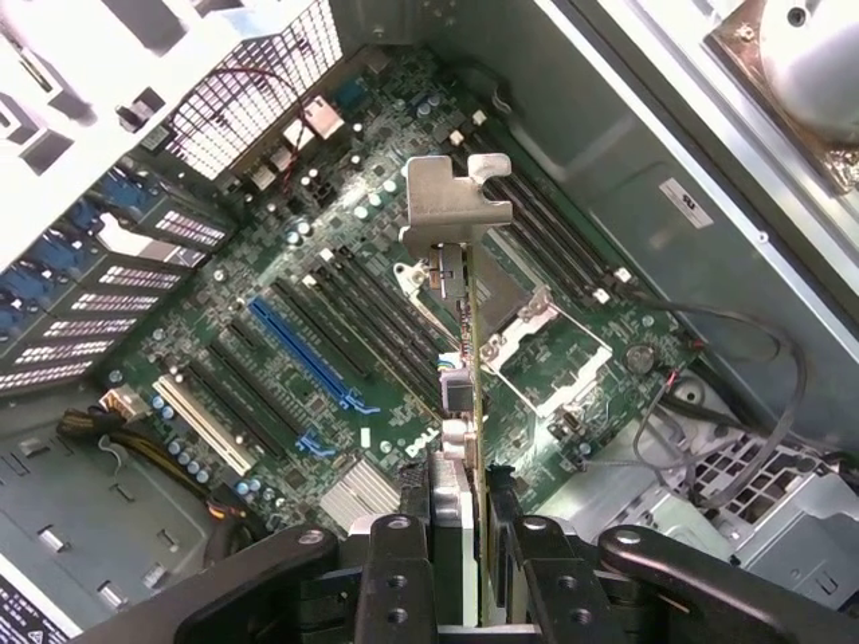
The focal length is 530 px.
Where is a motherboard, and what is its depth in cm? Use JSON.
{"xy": [287, 372], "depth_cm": 36.3}
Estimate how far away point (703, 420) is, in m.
0.391
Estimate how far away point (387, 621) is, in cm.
7.4
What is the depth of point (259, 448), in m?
0.363
